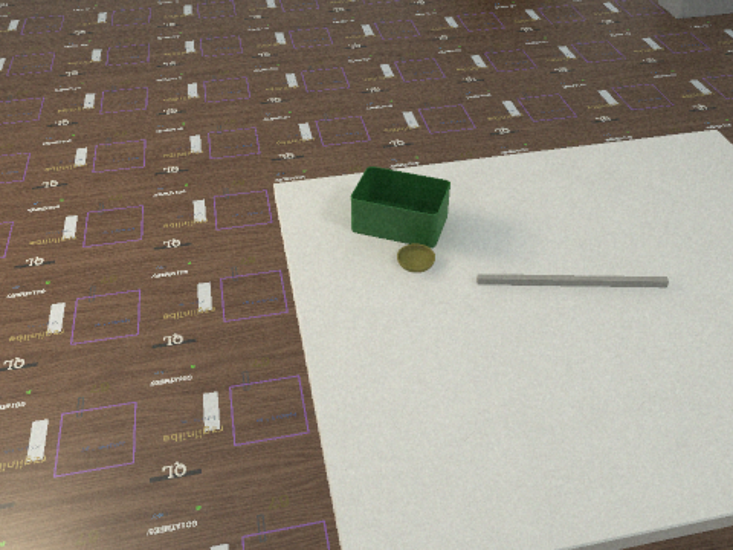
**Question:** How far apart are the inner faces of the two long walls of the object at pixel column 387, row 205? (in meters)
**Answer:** 0.087 m.

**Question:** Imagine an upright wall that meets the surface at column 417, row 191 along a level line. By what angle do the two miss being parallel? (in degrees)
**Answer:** 0 deg.

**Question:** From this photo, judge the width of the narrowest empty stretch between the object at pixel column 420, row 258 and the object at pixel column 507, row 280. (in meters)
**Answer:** 0.065 m.

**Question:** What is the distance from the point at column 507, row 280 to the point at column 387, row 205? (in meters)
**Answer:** 0.245 m.

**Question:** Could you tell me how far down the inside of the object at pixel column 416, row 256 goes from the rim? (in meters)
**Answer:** 0.007 m.

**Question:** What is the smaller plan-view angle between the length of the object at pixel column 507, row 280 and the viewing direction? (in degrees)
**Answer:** 88 deg.

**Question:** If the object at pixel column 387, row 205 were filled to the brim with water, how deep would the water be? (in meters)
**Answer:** 0.061 m.

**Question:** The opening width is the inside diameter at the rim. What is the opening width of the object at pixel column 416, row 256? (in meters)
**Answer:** 0.051 m.

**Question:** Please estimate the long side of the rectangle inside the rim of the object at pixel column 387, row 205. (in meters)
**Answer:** 0.130 m.

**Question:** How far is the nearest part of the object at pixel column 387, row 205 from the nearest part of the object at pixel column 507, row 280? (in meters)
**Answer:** 0.089 m.

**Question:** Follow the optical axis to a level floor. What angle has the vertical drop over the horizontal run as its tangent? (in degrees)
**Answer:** 43 deg.

